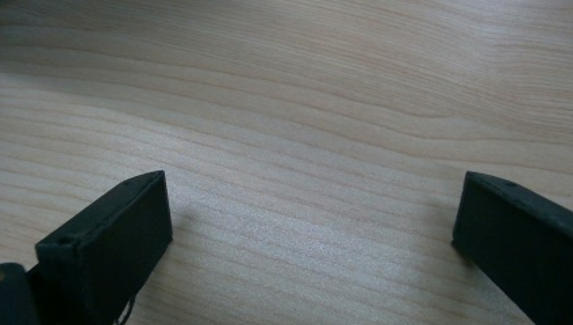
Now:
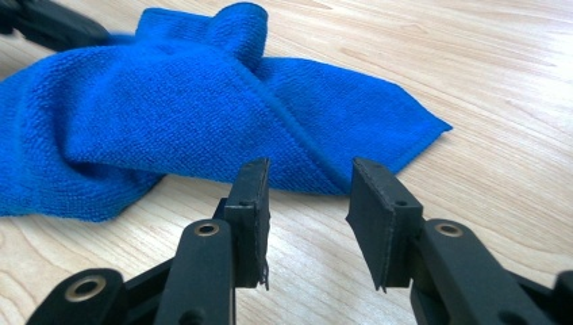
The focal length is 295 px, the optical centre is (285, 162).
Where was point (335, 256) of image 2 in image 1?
[198, 173]
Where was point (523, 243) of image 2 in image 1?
[415, 113]
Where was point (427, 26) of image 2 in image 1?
out of view
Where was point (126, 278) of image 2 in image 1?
out of view
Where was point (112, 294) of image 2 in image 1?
on the gripper
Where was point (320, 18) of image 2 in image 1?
out of view
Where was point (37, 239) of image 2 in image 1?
out of view
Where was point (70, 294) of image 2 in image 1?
on the gripper
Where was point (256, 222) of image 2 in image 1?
on the gripper
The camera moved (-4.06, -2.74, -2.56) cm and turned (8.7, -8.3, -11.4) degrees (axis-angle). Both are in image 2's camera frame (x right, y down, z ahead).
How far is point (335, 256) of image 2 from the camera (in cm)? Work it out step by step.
In image 1: (198, 173)
Lens distortion: small
Corrected for the turn = (198, 173) rotated by (-8.7, 8.3, 11.4) degrees = (237, 204)
Parallax in x = 237 - 335 = -98 px
Pixels from centre = 237 - 285 = -48 px
Depth = (focal length × move right - pixels from centre × move ahead) / parallax = (295 × (-4.06) - (-48) × (-2.56)) / (-98) = (-1197.7 - 122.88) / (-98) = -1320.58 / (-98) = 13.5 cm
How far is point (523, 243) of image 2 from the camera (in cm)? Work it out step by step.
In image 1: (415, 113)
Lens distortion: small
Corrected for the turn = (415, 113) rotated by (-8.7, 8.3, 11.4) degrees = (472, 189)
Parallax in y = 189 - 243 = -54 px
Pixels from centre = 189 - 162 = 27 px
Depth = (focal length × move down - pixels from centre × move ahead) / parallax = (295 × (-2.74) - 27 × (-2.56)) / (-54) = (-808.3 - (-69.12)) / (-54) = -739.18 / (-54) = 13.7 cm
